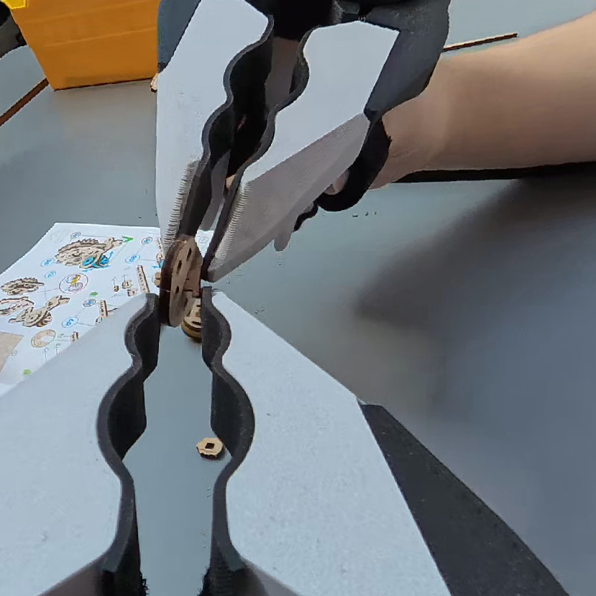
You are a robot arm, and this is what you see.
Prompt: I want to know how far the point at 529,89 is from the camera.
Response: about 32.9 cm

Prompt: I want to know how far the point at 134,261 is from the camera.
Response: about 36.7 cm

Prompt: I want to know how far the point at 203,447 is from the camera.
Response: about 24.5 cm

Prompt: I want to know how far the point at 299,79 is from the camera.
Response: about 18.5 cm

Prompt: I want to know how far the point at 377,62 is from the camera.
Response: about 18.4 cm

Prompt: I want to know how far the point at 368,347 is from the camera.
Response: about 28.6 cm

